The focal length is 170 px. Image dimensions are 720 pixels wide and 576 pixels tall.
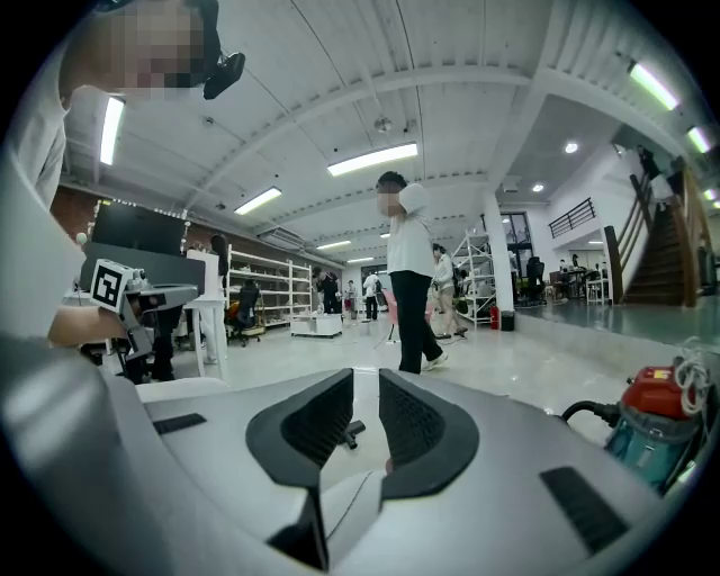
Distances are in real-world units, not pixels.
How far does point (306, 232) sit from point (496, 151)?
507.9cm

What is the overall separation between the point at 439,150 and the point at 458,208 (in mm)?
2257

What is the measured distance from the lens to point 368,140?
197.6 centimetres

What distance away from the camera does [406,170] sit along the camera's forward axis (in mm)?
2637

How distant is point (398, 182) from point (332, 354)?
6.916 ft

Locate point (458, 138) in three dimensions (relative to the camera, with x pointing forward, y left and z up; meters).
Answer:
(1.832, -1.411, 2.165)

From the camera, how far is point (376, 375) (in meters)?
1.48

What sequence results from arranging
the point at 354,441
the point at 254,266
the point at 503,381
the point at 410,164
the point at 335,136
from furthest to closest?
the point at 254,266 > the point at 410,164 > the point at 335,136 > the point at 503,381 > the point at 354,441

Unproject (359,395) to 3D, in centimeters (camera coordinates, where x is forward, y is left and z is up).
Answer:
(114.1, 2.3, -82.1)

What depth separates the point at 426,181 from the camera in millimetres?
2849

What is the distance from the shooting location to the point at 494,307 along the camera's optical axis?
2.70 m

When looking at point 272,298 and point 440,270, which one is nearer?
point 440,270

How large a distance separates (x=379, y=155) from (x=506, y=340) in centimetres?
306.2

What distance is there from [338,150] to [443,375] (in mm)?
3143

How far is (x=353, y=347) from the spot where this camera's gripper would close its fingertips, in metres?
2.59

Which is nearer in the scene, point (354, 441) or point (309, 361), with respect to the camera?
point (354, 441)

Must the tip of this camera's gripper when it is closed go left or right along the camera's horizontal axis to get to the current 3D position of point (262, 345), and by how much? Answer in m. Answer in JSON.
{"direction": "left", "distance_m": 1.687}

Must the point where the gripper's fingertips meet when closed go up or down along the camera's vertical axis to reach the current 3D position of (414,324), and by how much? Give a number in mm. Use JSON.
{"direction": "down", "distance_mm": 217}

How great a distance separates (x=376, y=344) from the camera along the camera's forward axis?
2.58 m

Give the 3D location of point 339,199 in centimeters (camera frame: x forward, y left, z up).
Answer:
(344.2, 50.8, 187.3)

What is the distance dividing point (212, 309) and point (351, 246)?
426.2 cm

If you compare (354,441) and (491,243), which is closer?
(354,441)

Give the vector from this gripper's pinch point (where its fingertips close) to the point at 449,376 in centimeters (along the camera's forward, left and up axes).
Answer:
(118.3, -76.7, -74.0)

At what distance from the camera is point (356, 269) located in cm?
553.8

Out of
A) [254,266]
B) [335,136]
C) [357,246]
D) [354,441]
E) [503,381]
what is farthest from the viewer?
[357,246]

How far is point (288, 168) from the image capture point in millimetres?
2383

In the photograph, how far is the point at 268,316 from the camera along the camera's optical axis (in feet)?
14.57
